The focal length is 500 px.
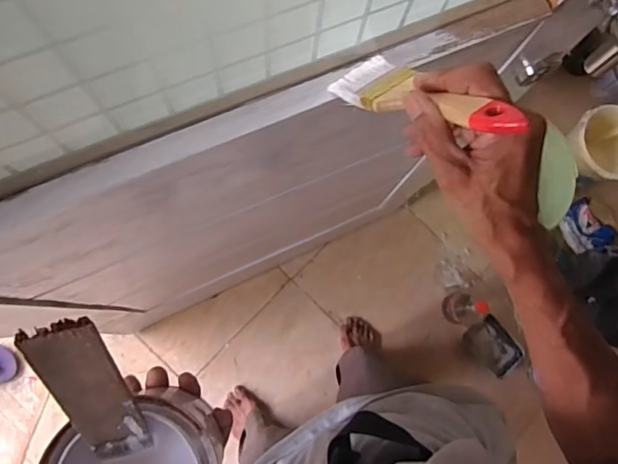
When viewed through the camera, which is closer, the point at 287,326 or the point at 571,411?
the point at 571,411

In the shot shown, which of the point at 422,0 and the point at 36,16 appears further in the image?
the point at 422,0

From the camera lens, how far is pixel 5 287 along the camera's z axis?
0.536m

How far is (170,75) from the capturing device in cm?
31.4

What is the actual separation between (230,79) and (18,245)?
23.3 centimetres

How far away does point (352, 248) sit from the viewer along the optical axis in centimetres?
141.4

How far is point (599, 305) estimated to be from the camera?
1410 mm

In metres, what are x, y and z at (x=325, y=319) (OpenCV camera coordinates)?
(0.050, 0.249, 1.390)

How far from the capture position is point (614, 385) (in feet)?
1.112

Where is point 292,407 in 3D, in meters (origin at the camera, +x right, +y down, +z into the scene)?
(-0.042, 0.483, 1.347)

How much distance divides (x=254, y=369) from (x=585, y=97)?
4.166ft

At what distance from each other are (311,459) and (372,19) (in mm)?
392

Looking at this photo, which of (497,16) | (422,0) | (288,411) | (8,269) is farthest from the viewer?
(288,411)

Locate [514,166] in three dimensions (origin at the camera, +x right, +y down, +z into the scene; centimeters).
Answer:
(12.6, -3.9, 29.9)

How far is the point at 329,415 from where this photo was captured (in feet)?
1.839

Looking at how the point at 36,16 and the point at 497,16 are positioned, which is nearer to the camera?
the point at 36,16

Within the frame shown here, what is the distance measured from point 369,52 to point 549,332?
0.256 m

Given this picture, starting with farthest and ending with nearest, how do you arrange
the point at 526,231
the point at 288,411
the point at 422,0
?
the point at 288,411, the point at 422,0, the point at 526,231

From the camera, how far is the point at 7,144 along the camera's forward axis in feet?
1.033

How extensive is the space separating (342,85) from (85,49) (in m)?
0.189

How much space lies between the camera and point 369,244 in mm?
1414

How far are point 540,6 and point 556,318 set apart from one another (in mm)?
276

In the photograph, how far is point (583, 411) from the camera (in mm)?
341
